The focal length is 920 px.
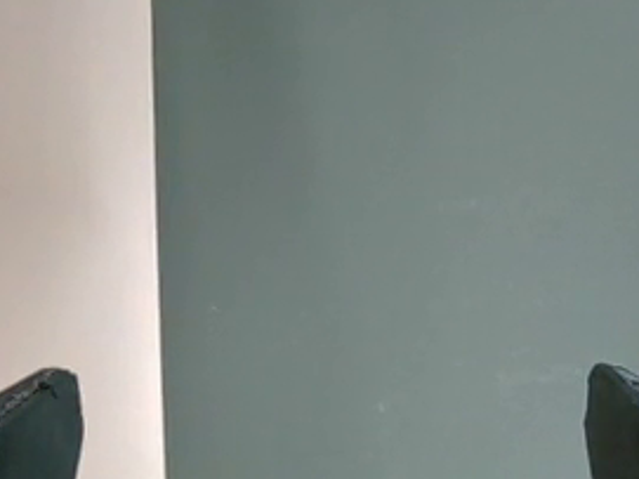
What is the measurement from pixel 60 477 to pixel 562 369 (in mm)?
248

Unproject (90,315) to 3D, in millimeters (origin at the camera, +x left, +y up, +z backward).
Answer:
(68, -23, -274)

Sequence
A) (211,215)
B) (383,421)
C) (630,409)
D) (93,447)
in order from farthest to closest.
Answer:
(383,421) > (211,215) > (93,447) > (630,409)

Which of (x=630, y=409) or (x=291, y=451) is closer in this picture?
(x=630, y=409)

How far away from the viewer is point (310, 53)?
12.03 inches

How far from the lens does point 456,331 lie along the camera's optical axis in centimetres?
33.5

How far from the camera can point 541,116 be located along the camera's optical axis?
1.073 ft

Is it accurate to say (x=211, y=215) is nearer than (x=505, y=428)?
Yes

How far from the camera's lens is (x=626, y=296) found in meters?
0.348

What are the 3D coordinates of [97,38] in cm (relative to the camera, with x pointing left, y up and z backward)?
(6.3, 5.7, -26.4)

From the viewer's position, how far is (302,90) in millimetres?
307

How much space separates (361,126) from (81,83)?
3.79 inches

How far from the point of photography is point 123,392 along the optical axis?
0.280 meters

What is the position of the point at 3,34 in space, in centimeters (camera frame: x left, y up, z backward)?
(8.7, 5.6, -25.5)

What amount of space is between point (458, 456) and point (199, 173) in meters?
0.144

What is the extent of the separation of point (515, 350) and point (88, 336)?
0.157 meters

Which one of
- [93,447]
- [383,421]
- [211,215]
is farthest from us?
[383,421]

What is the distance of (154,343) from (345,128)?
0.315ft

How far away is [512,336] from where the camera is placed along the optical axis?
0.340m

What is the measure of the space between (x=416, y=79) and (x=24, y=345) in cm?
15.4

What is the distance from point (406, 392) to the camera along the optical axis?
1.101 ft

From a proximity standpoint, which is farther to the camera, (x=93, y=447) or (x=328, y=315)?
(x=328, y=315)

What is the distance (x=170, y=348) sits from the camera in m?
0.313
